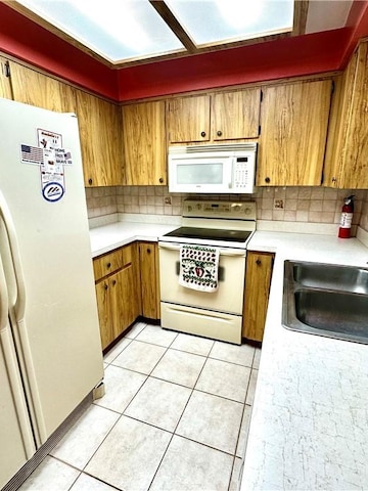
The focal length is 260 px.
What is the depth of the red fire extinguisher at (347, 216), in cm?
207.4
